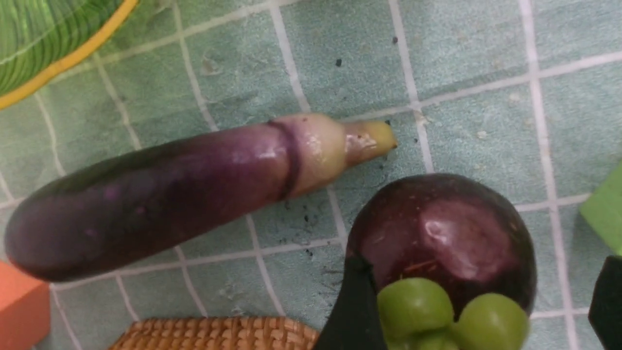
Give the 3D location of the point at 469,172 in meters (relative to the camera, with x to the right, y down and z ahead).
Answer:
(0.057, -0.003, 0.161)

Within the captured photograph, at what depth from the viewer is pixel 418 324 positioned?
0.10m

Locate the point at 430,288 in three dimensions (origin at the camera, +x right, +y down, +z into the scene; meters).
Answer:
(0.028, 0.026, 0.106)

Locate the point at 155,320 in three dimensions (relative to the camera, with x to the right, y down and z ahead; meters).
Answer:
(-0.081, 0.072, 0.225)

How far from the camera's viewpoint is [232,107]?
7.08 inches

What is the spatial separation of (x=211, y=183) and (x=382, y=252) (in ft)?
0.21

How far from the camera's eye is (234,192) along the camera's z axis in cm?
15.1

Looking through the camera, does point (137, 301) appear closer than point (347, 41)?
No

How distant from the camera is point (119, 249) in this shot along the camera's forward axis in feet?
0.53

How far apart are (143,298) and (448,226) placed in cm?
17.1

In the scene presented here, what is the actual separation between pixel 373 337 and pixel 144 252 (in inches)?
4.46

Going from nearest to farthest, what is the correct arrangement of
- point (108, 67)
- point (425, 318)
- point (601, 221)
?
point (425, 318) < point (601, 221) < point (108, 67)

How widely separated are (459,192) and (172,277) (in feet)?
0.49

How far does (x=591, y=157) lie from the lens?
0.15m

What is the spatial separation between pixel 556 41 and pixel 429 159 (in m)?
0.06

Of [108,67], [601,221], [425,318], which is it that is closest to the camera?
[425,318]

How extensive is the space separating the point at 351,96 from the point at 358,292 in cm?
9.1

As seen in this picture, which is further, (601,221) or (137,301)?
(137,301)

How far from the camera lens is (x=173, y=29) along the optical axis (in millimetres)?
176

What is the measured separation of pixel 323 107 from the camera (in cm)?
16.9

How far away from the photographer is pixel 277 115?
0.18 m

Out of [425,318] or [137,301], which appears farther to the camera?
[137,301]

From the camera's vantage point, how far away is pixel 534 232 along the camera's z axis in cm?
16.1
